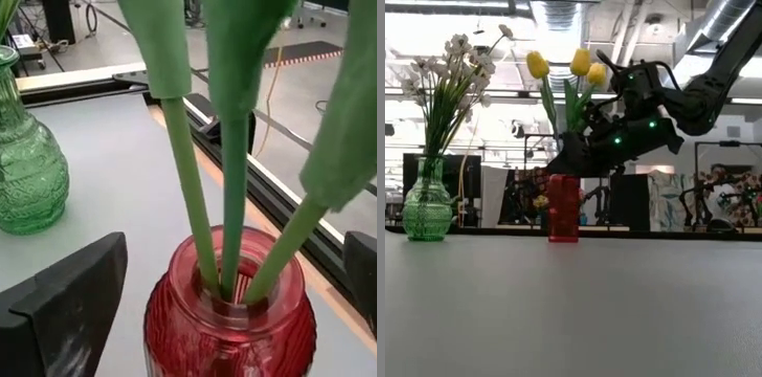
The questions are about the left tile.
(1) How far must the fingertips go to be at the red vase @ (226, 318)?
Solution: The fingertips are 2.9 cm from the red vase @ (226, 318).
